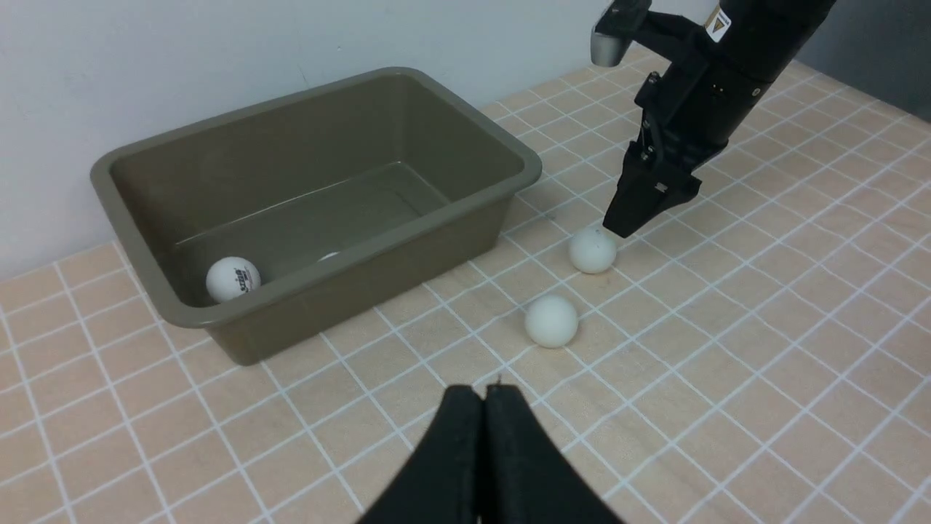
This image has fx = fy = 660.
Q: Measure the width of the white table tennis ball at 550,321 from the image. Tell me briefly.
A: About 4.0 centimeters across.
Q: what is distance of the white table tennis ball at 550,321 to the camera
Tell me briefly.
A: Around 49.2 centimeters.
